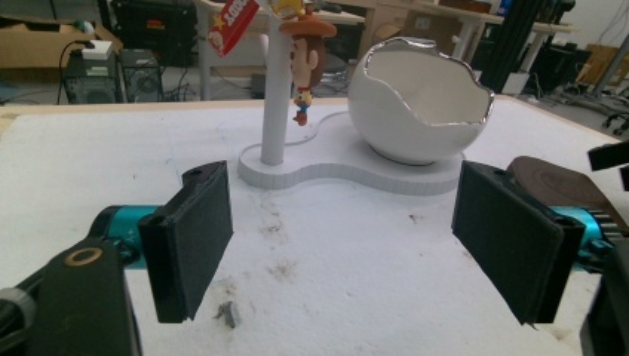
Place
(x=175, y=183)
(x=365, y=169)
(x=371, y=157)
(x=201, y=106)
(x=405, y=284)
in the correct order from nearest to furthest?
(x=405, y=284) → (x=175, y=183) → (x=365, y=169) → (x=371, y=157) → (x=201, y=106)

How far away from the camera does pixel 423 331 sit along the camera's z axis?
0.601 feet

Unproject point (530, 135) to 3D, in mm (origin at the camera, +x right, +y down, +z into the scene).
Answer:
(334, -66, 495)

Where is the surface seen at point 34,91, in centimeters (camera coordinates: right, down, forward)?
(-162.8, -50.6, 185.9)

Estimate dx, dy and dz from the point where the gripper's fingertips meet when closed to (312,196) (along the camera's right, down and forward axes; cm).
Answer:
(-1.2, 0.8, 16.2)

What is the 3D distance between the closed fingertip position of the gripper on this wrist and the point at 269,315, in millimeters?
100

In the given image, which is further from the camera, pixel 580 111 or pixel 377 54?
pixel 580 111

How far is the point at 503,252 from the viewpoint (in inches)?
3.18

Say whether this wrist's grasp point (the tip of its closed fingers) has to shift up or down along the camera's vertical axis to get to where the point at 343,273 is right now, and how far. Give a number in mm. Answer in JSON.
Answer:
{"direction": "down", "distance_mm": 55}

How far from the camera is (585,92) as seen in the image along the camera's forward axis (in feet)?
11.527

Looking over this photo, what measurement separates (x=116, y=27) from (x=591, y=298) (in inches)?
114.42

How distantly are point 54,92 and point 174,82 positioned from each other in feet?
2.199

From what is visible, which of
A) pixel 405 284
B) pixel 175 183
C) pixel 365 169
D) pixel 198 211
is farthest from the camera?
pixel 365 169

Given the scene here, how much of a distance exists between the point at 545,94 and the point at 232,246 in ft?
14.045

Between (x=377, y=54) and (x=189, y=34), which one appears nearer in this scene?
(x=377, y=54)

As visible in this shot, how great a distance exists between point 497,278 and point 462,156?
320 millimetres

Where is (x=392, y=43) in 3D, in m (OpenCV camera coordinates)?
(0.078, -0.135, 0.321)

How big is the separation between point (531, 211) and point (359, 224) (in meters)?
0.185

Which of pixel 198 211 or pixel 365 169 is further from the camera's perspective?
pixel 365 169

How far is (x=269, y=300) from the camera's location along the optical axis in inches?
7.30

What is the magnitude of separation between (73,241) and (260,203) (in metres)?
0.123

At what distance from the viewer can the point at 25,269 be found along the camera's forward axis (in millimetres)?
179

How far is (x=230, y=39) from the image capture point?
259 millimetres

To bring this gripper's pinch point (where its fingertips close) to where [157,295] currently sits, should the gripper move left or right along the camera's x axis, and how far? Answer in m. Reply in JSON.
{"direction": "left", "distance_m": 0.043}

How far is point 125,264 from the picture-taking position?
7.0cm

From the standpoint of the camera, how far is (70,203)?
8.89 inches

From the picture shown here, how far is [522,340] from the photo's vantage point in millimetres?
188
